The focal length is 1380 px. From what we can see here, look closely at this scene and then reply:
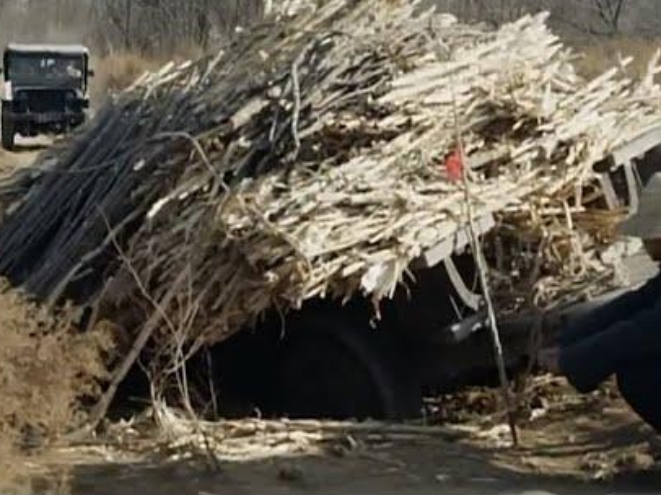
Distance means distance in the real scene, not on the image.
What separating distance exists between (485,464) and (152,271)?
6.56 feet

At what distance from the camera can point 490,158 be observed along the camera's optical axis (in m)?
7.57

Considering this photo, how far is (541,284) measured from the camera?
25.4 ft

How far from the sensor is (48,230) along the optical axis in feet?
26.6

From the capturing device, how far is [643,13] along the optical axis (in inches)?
310

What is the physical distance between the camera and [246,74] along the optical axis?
802cm

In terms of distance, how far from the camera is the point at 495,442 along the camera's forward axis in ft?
23.2

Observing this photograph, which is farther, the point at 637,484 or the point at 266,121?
the point at 266,121

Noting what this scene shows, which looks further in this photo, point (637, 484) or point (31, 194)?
point (31, 194)

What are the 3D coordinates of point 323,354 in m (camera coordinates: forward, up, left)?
(7.59, -0.58, 0.04)

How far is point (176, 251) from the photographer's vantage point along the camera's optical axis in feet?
23.5

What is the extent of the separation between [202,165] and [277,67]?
851mm

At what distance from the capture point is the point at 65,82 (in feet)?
33.5

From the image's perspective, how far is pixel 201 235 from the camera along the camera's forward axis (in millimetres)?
7067

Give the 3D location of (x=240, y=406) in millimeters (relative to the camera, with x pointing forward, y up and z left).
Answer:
(7857, -898, 512)

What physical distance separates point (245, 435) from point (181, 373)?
0.68 meters

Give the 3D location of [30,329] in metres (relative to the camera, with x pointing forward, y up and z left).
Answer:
(6.69, -0.40, 1.46)

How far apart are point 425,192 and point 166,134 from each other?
148 centimetres

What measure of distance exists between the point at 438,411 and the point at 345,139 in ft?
5.37

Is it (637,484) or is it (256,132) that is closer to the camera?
(637,484)

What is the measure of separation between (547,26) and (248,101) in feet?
7.00
